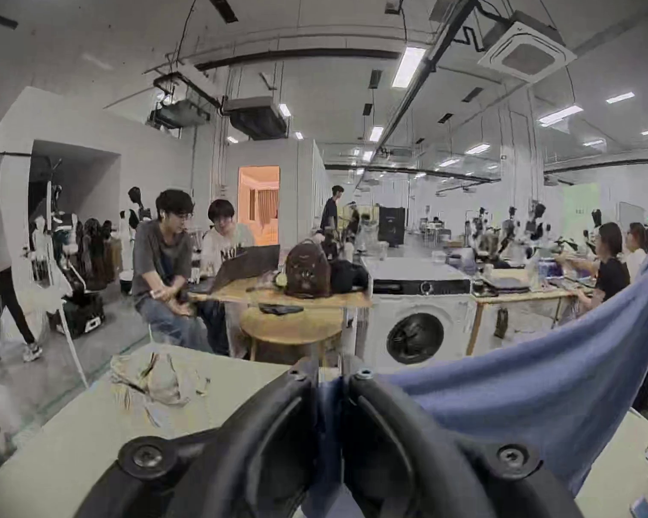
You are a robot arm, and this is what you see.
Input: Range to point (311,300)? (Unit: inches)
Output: 48.0 inches
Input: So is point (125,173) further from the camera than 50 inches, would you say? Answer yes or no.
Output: yes
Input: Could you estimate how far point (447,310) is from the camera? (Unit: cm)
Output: 122.0 centimeters
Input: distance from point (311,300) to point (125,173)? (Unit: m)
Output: 4.535 meters
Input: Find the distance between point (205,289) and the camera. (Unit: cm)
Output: 122.9 centimeters
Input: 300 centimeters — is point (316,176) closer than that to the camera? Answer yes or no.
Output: no
